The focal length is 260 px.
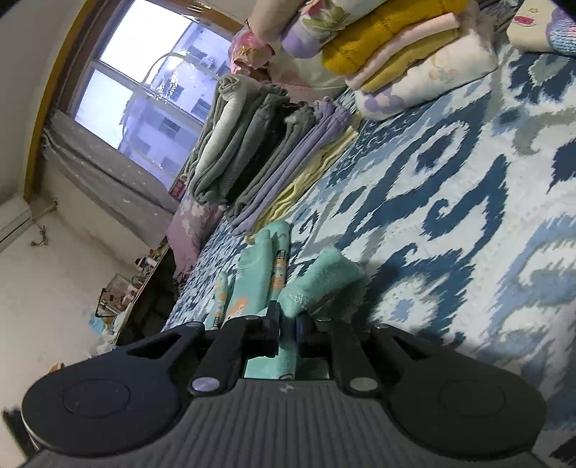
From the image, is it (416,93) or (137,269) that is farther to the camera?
(137,269)

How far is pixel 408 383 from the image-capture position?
2.02 inches

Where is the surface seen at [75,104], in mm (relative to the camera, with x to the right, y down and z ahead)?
(-1831, -1211, 1584)

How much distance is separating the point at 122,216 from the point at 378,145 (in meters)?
2.240

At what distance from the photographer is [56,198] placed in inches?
74.70

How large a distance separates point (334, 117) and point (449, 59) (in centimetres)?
20.3

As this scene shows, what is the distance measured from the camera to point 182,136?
178.8 centimetres

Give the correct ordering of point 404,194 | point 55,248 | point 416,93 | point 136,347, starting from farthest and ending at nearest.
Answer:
point 55,248 > point 416,93 > point 404,194 > point 136,347

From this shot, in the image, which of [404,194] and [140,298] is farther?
[140,298]

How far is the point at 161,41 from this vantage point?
144.6 centimetres

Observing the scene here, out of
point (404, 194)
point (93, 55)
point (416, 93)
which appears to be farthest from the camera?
point (93, 55)

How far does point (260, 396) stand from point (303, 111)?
404 millimetres

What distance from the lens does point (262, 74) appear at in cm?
74.1

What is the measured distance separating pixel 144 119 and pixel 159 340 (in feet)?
7.126

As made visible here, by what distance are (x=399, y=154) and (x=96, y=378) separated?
26.8cm

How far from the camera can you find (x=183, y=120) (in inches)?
68.26

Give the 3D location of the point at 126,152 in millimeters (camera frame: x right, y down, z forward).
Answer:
(-1261, -722, 1811)

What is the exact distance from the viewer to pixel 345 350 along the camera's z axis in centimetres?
7.1

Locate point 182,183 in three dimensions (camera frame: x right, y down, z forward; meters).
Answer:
(-0.764, -0.448, 1.893)

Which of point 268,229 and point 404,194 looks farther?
point 268,229

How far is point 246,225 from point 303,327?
1.245 feet

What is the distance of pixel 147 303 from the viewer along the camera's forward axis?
5.940ft

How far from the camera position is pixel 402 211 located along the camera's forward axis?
18.1cm
